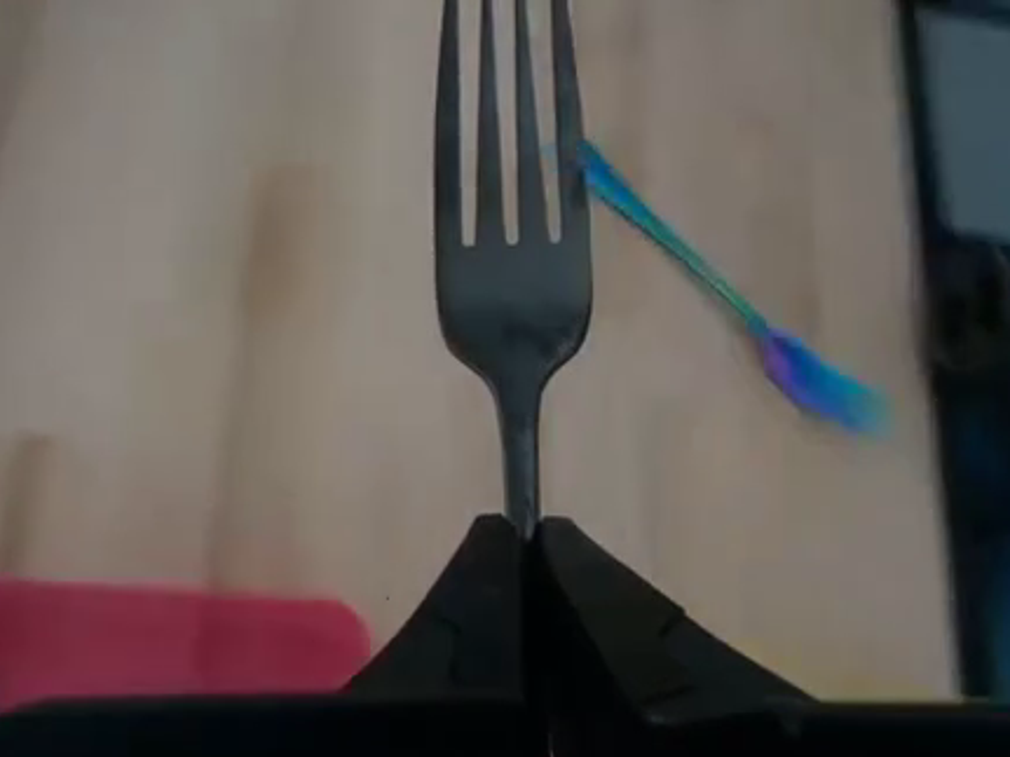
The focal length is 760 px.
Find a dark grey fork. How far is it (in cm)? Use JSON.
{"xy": [514, 284], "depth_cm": 10.9}
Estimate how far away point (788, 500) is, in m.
0.35
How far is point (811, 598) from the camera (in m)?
0.34
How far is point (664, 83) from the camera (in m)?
0.40
